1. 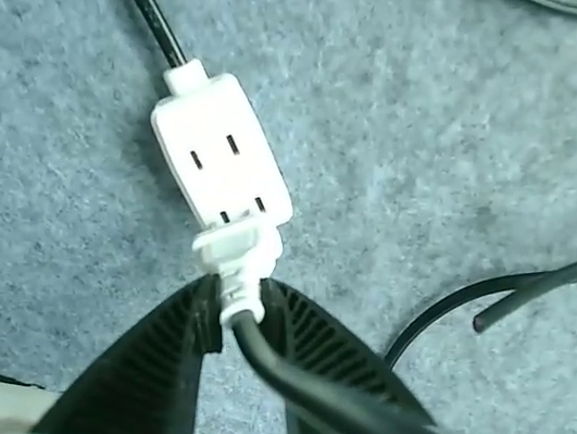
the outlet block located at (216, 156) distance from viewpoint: 15 centimeters.
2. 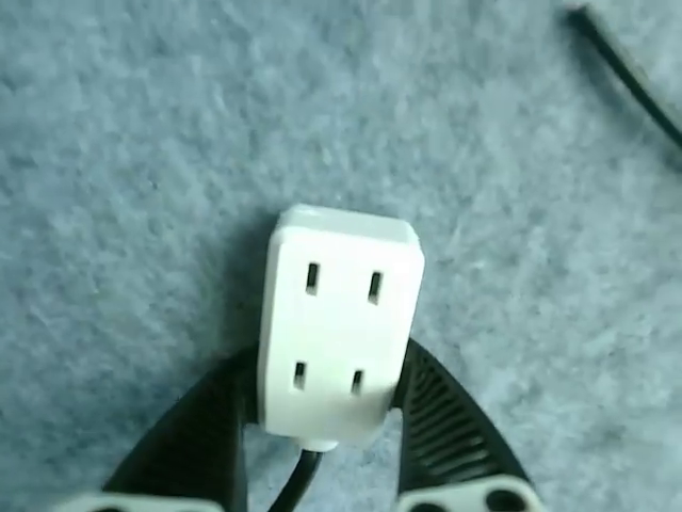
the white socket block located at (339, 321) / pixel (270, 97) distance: 4 centimeters.
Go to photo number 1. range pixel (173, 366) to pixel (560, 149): 15 centimeters.
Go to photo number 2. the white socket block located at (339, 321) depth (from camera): 9 centimeters.
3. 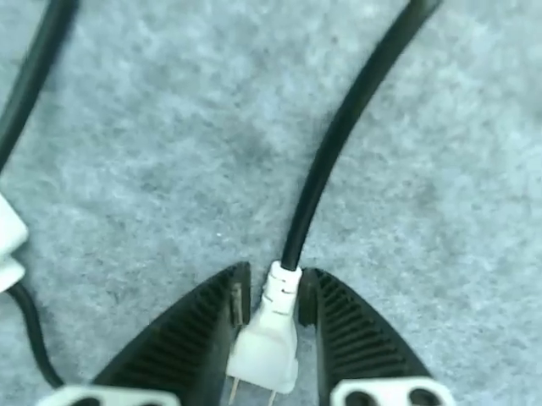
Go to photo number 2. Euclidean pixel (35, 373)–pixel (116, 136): 6 centimeters.
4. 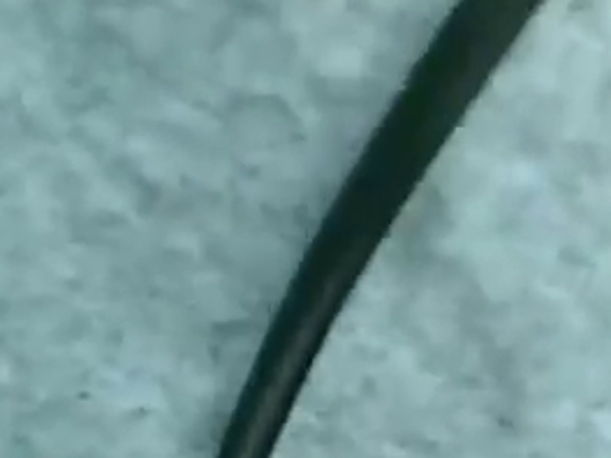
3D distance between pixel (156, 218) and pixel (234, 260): 1 centimeter.
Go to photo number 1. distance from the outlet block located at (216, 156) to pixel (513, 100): 10 centimeters.
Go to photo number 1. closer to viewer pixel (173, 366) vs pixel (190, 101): Pixel (173, 366).
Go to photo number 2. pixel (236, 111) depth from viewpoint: 9 centimeters.
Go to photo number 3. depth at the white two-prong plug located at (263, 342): 11 centimeters.
